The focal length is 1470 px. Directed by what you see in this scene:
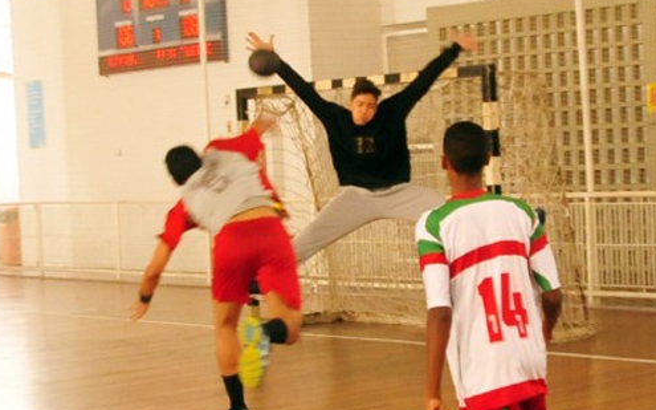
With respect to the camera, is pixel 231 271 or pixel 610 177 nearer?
pixel 231 271

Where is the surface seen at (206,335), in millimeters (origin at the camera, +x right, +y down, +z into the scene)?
(-1082, 1153, 13032)

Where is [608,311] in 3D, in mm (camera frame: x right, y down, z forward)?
(2538, 958, 13178)

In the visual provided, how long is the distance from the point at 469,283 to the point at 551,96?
1001 cm

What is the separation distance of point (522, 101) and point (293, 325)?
15.4ft

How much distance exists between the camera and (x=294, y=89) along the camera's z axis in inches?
377

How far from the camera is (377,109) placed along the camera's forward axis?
32.0 ft

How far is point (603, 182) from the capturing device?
14.2m

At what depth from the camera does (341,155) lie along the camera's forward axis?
391 inches

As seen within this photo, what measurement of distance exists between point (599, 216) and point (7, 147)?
15.1 metres

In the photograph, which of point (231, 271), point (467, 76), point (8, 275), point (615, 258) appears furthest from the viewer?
point (8, 275)

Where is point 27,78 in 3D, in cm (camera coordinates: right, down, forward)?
(-446, -187, 2188)

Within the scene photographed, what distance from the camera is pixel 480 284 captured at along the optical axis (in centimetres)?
480

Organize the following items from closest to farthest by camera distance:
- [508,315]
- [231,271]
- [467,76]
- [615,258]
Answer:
[508,315] < [231,271] < [467,76] < [615,258]

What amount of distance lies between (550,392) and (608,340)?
2.47m

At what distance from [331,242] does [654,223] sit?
408 cm

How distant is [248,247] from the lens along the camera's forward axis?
805cm

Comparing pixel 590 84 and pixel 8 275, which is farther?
pixel 8 275

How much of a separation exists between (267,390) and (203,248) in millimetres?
9091

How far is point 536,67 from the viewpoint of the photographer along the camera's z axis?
14.7m

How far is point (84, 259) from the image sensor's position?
2068 centimetres

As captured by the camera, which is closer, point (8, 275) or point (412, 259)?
point (412, 259)

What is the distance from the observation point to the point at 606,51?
1395 cm
